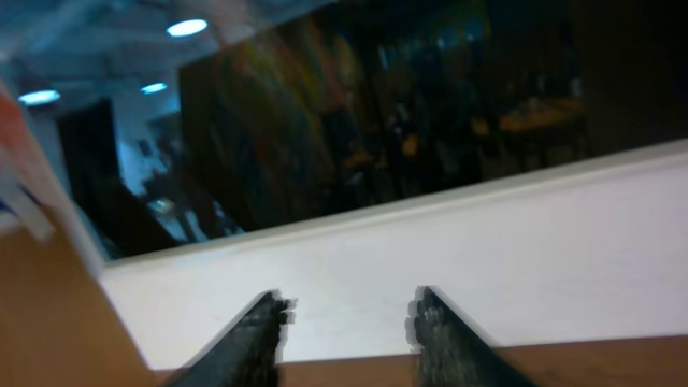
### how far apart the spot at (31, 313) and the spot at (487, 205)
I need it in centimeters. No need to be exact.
I get 111 centimeters.

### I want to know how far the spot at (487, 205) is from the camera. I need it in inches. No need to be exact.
27 inches.

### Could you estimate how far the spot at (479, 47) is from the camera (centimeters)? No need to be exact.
Somewhere near 69 centimeters.

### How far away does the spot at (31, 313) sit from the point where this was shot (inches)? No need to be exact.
Roughly 34 inches from the viewpoint.

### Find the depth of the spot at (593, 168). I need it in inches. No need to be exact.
It's roughly 25 inches from the lens.

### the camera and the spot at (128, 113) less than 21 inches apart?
no

